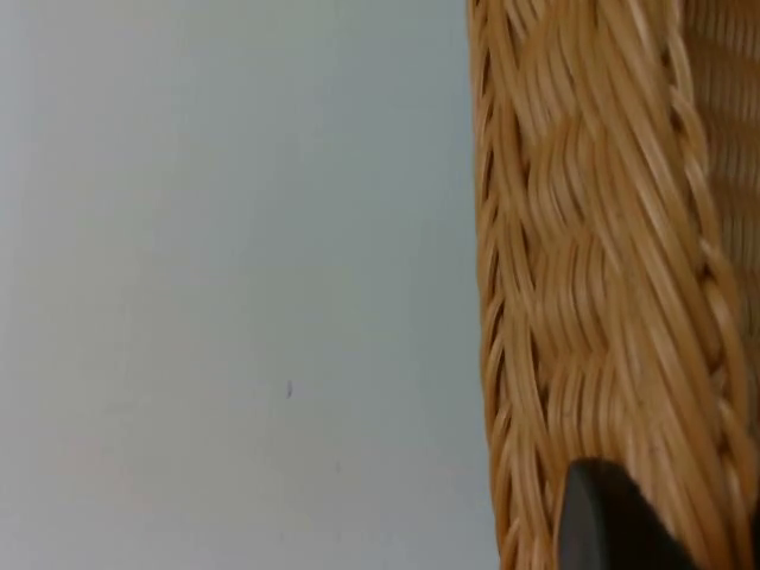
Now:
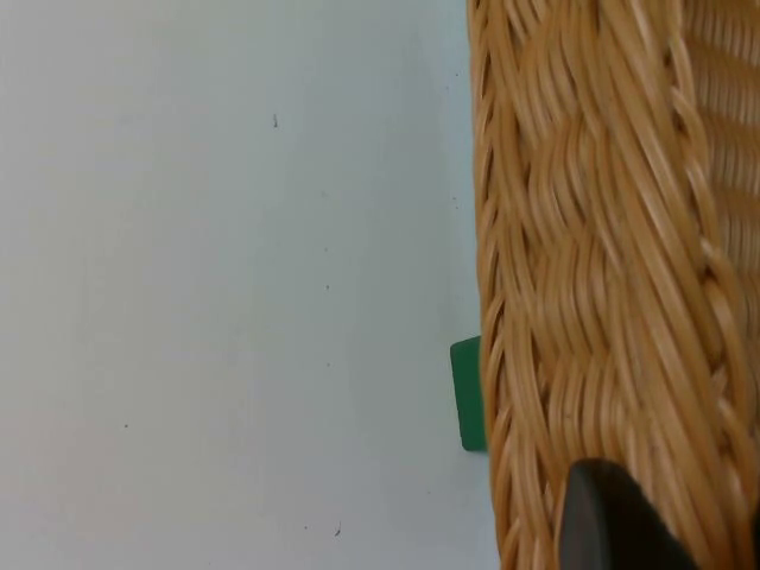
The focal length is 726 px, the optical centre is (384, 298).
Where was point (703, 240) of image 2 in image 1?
moved
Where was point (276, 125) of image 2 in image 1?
[300, 360]
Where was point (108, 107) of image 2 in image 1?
[110, 360]
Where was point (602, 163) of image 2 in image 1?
moved
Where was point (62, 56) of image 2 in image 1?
[65, 305]
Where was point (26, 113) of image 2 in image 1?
[16, 377]
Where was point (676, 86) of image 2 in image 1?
moved
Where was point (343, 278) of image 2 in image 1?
[362, 545]
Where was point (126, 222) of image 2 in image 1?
[112, 500]
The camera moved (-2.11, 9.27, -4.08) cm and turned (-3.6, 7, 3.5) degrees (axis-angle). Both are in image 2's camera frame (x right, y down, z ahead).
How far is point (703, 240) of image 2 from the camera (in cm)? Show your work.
Match in image 1: it moved, so can't triangulate
Depth: about 11.0 cm
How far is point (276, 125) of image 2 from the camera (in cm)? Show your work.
Match in image 1: (300, 360)
Lens distortion: small
Without the rotation = (300, 360) rotated by (3.6, -7, -3.5) degrees = (212, 323)
Disparity in y = 323 - 125 = 198 px
Pixels from centre = 323 - 298 = 25 px
Depth = (focal length * move down - pixels from centre * move ahead) / disparity = (726 * 9.27 - 25 * (-4.08)) / 198 = (6730.02 - (-102)) / 198 = 6832.02 / 198 = 34.5 cm
